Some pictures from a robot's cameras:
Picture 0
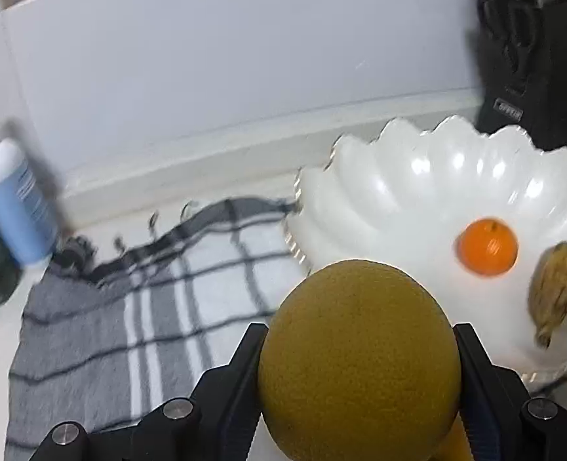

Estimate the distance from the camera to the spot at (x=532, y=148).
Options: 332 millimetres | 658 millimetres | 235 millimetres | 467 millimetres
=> 332 millimetres
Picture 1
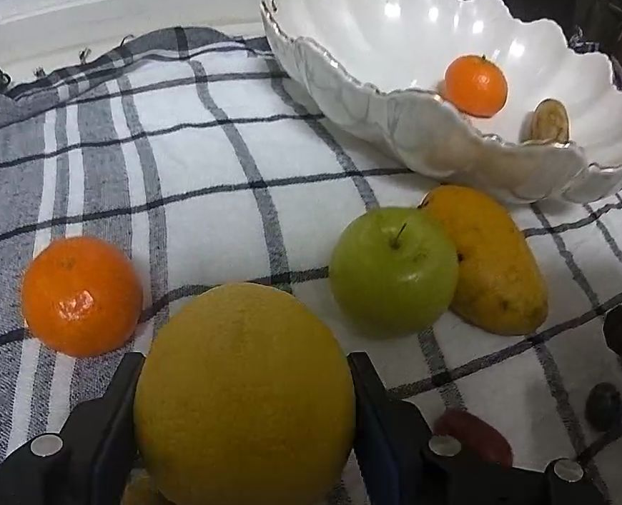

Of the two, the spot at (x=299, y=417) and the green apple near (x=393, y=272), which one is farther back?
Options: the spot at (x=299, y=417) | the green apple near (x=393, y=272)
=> the green apple near (x=393, y=272)
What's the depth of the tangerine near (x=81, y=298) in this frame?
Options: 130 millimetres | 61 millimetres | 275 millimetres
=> 130 millimetres
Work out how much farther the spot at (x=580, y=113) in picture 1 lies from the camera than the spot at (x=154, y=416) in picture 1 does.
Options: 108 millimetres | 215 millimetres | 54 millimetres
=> 215 millimetres
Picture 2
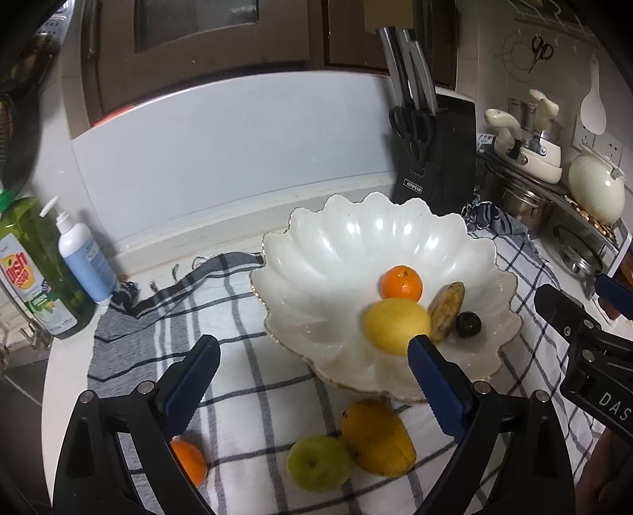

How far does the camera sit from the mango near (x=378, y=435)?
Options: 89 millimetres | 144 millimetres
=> 144 millimetres
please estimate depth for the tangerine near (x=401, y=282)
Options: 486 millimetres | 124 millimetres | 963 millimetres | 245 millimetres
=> 245 millimetres
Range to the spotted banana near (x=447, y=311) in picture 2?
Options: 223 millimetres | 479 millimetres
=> 223 millimetres
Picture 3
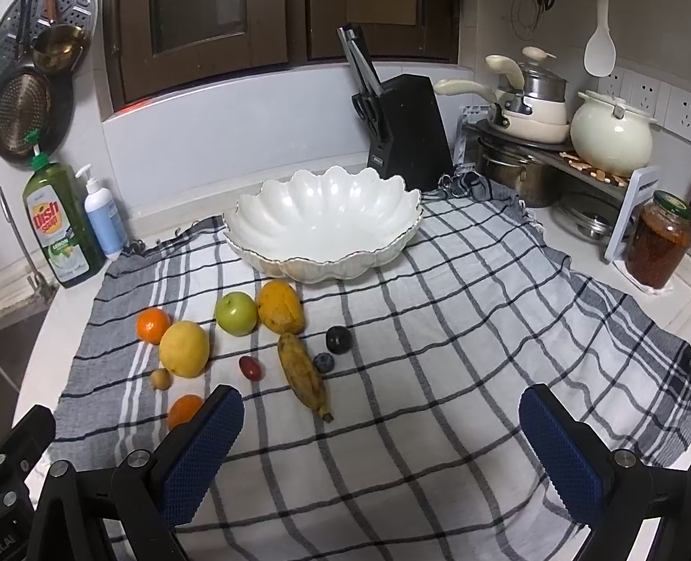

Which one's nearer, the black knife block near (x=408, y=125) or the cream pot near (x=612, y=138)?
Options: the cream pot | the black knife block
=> the cream pot
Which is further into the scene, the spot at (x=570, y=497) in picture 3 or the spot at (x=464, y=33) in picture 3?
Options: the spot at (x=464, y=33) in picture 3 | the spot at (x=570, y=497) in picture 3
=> the spot at (x=464, y=33) in picture 3
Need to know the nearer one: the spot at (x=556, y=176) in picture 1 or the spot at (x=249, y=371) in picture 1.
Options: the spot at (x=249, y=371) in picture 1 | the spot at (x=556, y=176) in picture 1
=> the spot at (x=249, y=371) in picture 1
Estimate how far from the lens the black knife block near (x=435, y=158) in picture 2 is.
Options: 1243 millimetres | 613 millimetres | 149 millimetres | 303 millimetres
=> 303 millimetres
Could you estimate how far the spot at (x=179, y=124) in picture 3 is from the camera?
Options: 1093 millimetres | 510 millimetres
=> 510 millimetres
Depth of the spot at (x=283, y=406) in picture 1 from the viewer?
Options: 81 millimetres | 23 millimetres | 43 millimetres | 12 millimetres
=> 81 millimetres
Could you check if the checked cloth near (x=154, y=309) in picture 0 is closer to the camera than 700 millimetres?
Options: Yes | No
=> Yes
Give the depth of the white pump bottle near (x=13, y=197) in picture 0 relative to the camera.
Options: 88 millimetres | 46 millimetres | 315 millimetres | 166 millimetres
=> 315 millimetres
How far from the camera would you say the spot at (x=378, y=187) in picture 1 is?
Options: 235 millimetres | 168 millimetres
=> 235 millimetres
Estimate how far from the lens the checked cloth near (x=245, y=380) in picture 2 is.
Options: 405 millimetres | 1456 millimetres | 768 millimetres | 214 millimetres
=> 214 millimetres
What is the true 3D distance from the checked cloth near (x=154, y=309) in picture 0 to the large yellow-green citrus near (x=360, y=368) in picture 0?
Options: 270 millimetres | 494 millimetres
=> 270 millimetres
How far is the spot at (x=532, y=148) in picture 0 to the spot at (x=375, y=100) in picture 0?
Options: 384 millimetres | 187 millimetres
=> 187 millimetres
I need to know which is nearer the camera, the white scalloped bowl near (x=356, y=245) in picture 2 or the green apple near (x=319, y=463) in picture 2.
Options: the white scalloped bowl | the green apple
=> the green apple
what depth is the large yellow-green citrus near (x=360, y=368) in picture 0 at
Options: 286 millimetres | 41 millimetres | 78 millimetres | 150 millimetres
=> 78 millimetres
